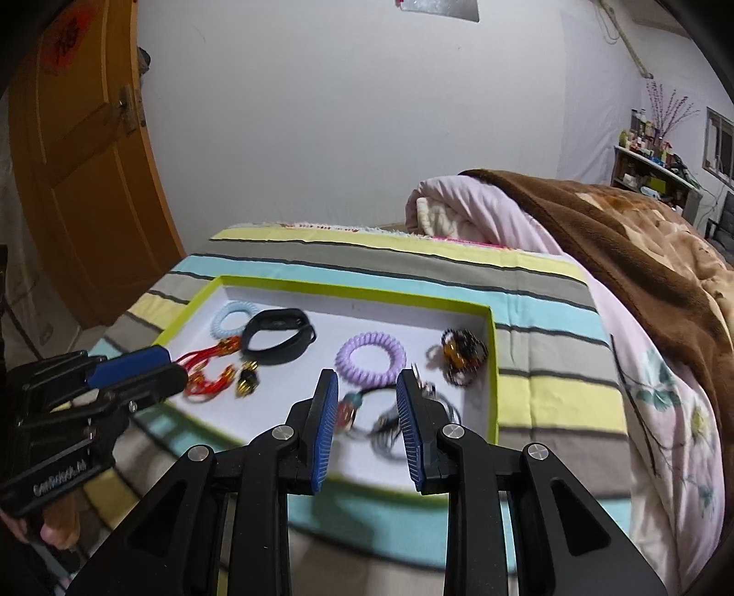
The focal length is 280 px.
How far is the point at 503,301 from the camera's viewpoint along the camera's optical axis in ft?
0.86

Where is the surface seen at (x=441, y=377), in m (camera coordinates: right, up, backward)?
(0.058, -0.053, -0.205)

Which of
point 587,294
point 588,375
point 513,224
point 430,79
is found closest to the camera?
point 588,375

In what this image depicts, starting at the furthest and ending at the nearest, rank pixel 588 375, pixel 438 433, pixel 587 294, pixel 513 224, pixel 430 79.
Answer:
pixel 430 79
pixel 513 224
pixel 587 294
pixel 588 375
pixel 438 433

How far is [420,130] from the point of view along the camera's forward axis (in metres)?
1.08

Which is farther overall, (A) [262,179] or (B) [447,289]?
(A) [262,179]

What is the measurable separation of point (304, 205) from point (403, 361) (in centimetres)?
118.5

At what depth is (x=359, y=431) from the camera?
0.581 ft

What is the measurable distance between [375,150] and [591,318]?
115.9 cm

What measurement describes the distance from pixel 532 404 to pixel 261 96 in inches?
50.93

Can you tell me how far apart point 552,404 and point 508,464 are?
14.6cm

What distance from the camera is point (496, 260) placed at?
0.32m

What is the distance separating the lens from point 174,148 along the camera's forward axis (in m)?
0.90

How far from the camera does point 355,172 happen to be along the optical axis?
3.855 ft

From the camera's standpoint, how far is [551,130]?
3.643ft

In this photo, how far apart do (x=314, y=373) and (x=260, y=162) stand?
116.6 cm

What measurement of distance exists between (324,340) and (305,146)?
1.11 metres

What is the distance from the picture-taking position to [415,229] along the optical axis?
699 millimetres

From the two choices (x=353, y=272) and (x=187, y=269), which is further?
(x=187, y=269)

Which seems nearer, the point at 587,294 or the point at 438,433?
the point at 438,433

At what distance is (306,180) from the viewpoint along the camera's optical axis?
3.803 feet

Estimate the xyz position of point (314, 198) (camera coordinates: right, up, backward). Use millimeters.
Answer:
(-235, 503, -1222)

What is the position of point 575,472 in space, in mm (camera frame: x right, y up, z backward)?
(143, -112, -126)
